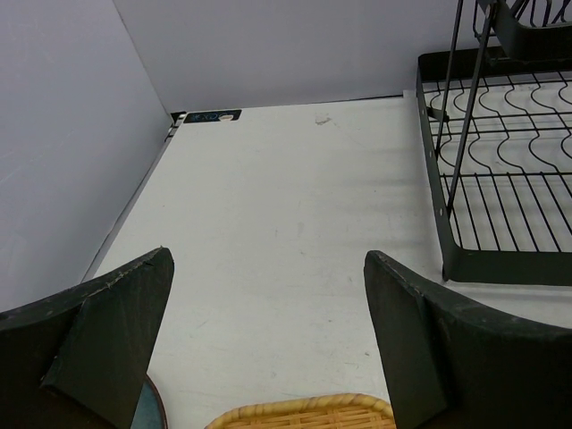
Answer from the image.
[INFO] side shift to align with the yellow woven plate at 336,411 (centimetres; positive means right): 5.2
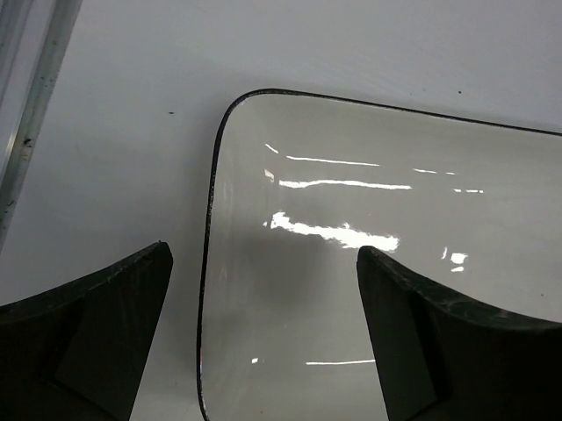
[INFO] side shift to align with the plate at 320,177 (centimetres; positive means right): 3.0
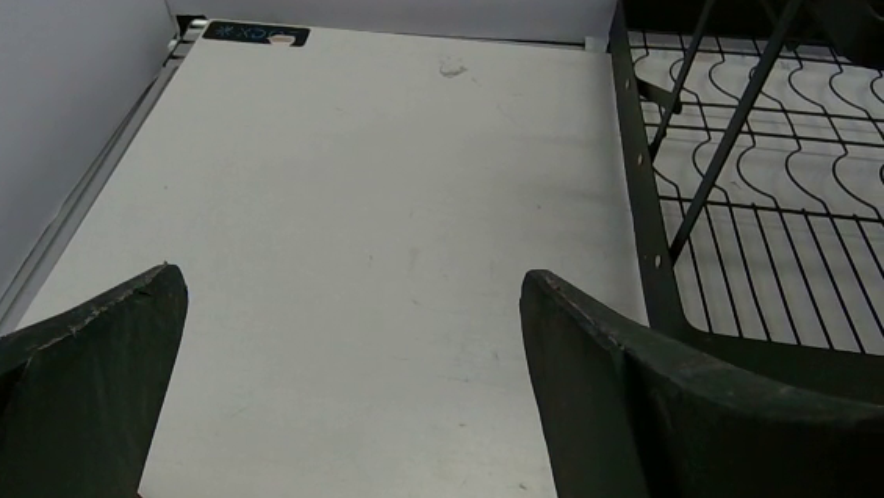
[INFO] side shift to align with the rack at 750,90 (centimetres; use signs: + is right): 18.8
